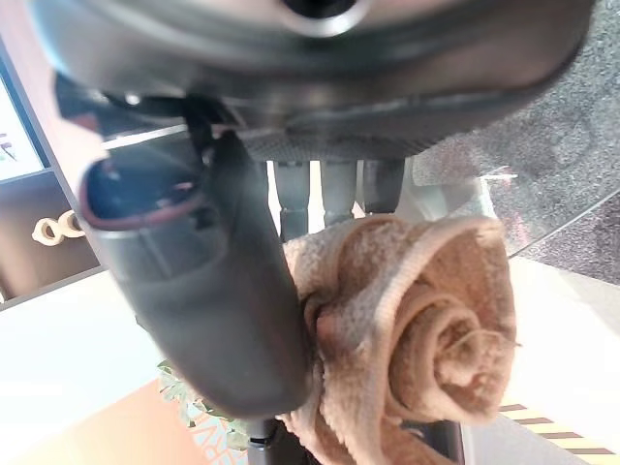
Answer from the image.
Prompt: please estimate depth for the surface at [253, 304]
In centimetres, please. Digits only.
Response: 7.7

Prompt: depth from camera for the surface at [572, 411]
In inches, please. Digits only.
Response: 25.3

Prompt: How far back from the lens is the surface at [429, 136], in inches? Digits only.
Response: 2.7

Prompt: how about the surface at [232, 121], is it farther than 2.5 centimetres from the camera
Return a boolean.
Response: true

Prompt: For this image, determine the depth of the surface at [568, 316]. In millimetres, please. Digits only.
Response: 584

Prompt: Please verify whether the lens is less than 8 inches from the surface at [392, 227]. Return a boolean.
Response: true

